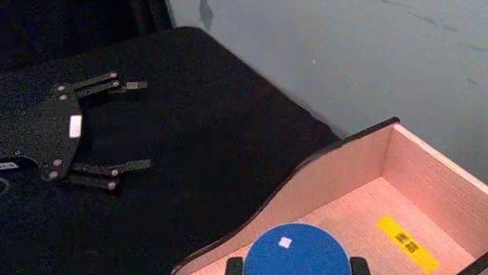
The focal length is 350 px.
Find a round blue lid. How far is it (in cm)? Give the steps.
Location: (297, 274)
Edge pixels: (244, 274), (350, 274)
Span in the image = 350 − 244 = 106 px
True span ≈ 4.6 cm
Distance from the camera = focal length × true span / span in the image = 350 × 4.6 / 106 = 15.2 cm
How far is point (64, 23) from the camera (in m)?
0.73
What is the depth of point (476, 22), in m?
0.26
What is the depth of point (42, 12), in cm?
69.7
